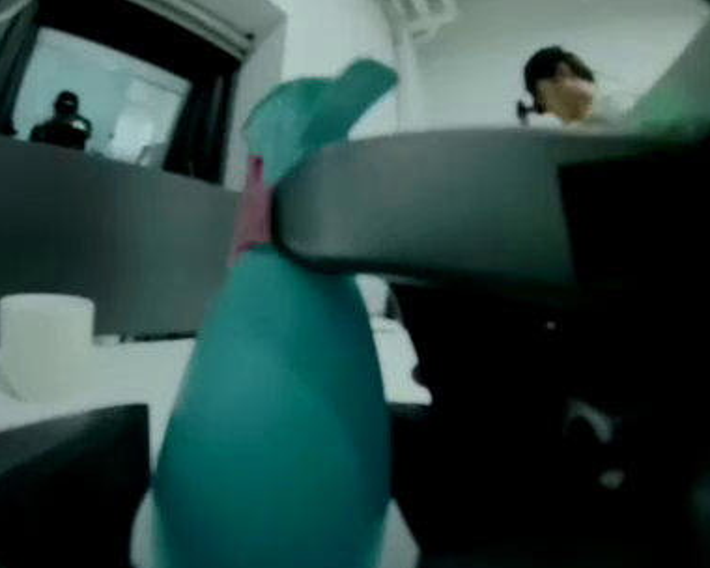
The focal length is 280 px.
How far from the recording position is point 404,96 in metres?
1.63

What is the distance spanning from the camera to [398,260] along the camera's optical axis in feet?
0.22

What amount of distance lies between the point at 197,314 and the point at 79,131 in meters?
0.86

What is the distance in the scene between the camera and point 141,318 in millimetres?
301

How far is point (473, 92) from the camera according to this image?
5.619 ft

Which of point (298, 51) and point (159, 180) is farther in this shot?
point (298, 51)

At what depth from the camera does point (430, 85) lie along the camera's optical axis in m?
1.83

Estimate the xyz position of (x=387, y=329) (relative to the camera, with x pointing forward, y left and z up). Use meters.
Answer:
(0.740, -0.085, -0.116)

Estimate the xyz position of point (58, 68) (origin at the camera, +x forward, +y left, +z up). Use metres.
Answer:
(0.424, 0.896, 0.720)

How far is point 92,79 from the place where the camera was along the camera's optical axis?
1.762 feet

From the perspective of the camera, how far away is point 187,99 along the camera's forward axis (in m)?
0.86

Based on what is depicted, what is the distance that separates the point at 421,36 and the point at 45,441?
99.09 inches

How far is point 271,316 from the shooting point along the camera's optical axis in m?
0.07

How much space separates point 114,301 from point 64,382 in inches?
6.31

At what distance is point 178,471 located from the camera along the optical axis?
0.167 feet

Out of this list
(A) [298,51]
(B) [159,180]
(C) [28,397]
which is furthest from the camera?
(A) [298,51]

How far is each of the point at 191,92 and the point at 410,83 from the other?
1.36 metres

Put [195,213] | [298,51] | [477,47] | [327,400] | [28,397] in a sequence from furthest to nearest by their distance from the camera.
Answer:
[477,47], [298,51], [195,213], [28,397], [327,400]

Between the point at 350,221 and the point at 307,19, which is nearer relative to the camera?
the point at 350,221

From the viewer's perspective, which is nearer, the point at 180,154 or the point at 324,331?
the point at 324,331

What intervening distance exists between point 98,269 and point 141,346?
121mm

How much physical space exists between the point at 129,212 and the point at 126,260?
2.54 inches

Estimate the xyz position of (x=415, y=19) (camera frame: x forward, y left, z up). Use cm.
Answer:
(156.6, -55.5, 179.2)
